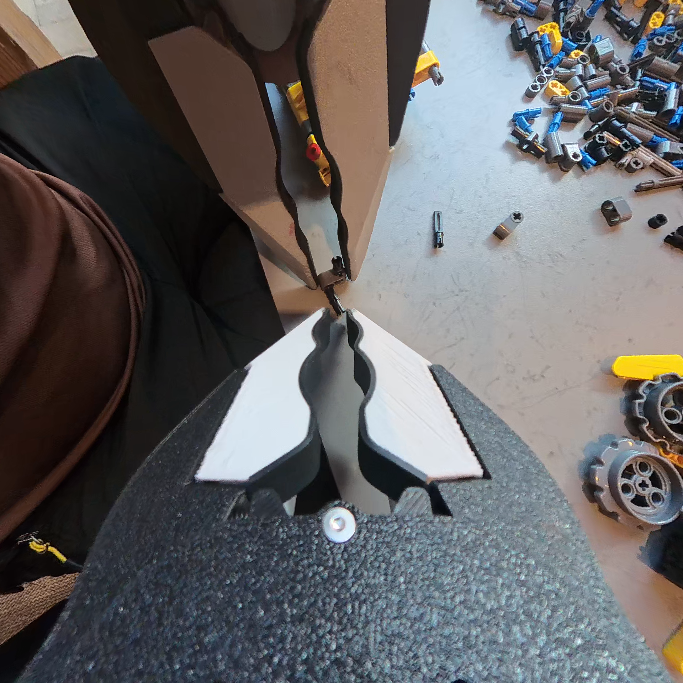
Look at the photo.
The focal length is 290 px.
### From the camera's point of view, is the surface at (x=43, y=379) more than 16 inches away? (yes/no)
no

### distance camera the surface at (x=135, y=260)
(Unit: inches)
10.9 inches

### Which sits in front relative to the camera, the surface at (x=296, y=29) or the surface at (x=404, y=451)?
the surface at (x=404, y=451)

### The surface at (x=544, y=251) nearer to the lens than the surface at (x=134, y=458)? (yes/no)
yes

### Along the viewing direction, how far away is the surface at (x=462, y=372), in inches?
6.0 inches

